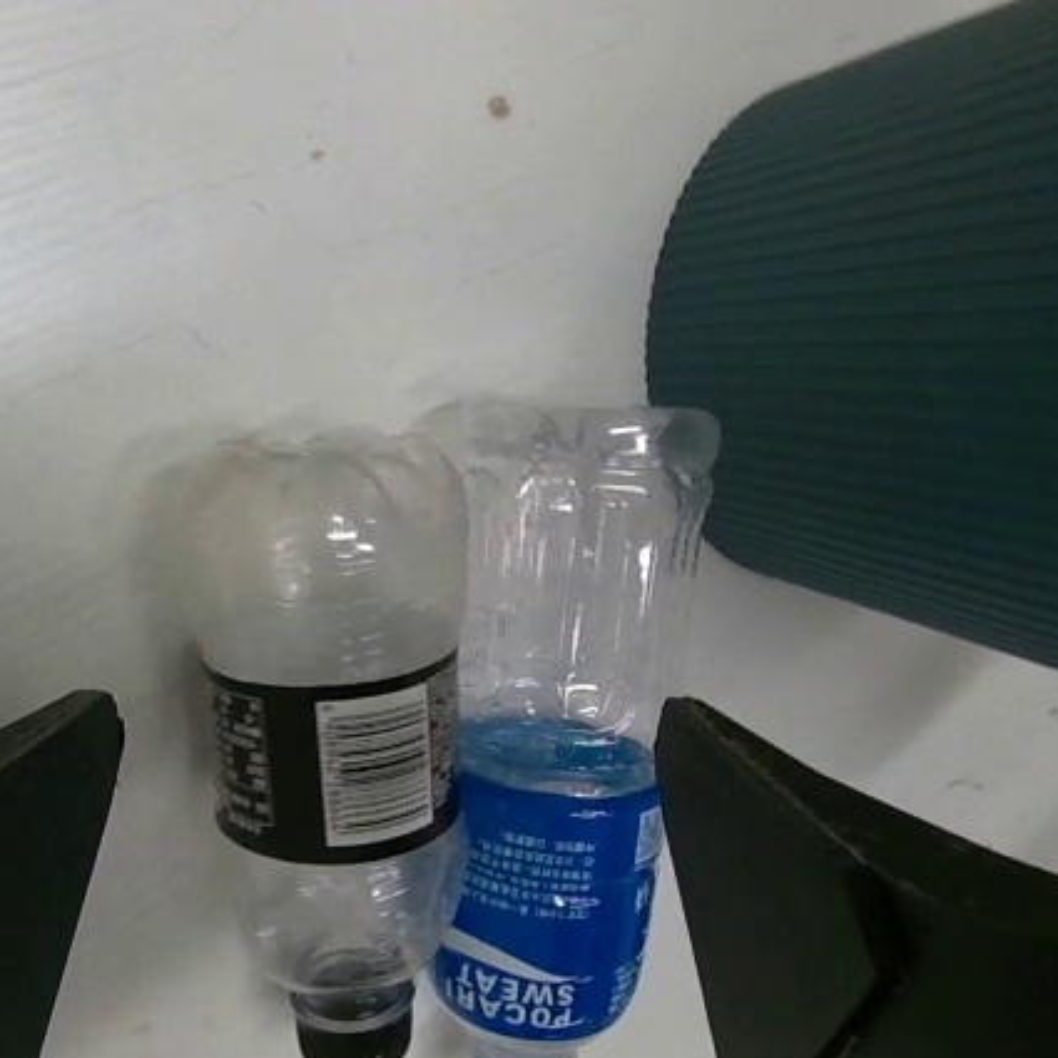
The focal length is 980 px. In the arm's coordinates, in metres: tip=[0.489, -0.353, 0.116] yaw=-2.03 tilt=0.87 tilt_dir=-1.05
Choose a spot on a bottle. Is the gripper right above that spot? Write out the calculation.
Bottle: pixel (322, 553)
Going straight down, the gripper lands at: (247, 650)
Offset right in the picture ≈ 0.012 m
Offset up in the picture ≈ 0.019 m
Picture right, in the arm's axes = (cos(yaw), sin(yaw)) = (cos(-2.03), sin(-2.03)) = (-0.443, -0.896)
Picture up, in the arm's axes = (-sin(yaw), cos(yaw)) = (0.896, -0.443)
Move = offset right · picture right + offset up · picture up = 0.012 · (-0.443, -0.896) + 0.019 · (0.896, -0.443) = (0.012, -0.019) m
Target = tip + move = (0.489, -0.353) + (0.012, -0.019) = (0.501, -0.372) m
Distance to move = √(0.012² + (-0.019)²) = 0.022 m
Lined up (within 0.02 m)? 0.022 ≥ 0.02, so no
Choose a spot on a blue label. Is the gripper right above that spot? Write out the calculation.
Blue label: pixel (538, 959)
Going straight down, the gripper lands at: (247, 650)
Offset right in the picture ≈ 0.072 m
Offset up in the picture ≈ -0.087 m
Picture right, in the arm's axes = (cos(yaw), sin(yaw)) = (cos(-2.03), sin(-2.03)) = (-0.443, -0.896)
Picture up, in the arm's axes = (-sin(yaw), cos(yaw)) = (0.896, -0.443)
Move = offset right · picture right + offset up · picture up = 0.072 · (-0.443, -0.896) + (-0.087) · (0.896, -0.443) = (-0.110, -0.026) m
Target = tip + move = (0.489, -0.353) + (-0.110, -0.026) = (0.379, -0.379) m
Distance to move = √((-0.110)² + (-0.026)²) = 0.113 m
Lined up (within 0.02 m)? 0.113 ≥ 0.02, so no
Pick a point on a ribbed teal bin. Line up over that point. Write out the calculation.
Ribbed teal bin: pixel (942, 297)
Going straight down, the gripper lands at: (247, 650)
Offset right in the picture ≈ 0.138 m
Offset up in the picture ≈ 0.070 m
Picture right, in the arm's axes = (cos(yaw), sin(yaw)) = (cos(-2.03), sin(-2.03)) = (-0.443, -0.896)
Picture up, in the arm's axes = (-sin(yaw), cos(yaw)) = (0.896, -0.443)
Move = offset right · picture right + offset up · picture up = 0.138 · (-0.443, -0.896) + 0.070 · (0.896, -0.443) = (0.002, -0.155) m
Target = tip + move = (0.489, -0.353) + (0.002, -0.155) = (0.491, -0.508) m
Distance to move = √(0.002² + (-0.155)²) = 0.155 m
Lined up before moving (within 0.02 m)? 0.155 ≥ 0.02, so no
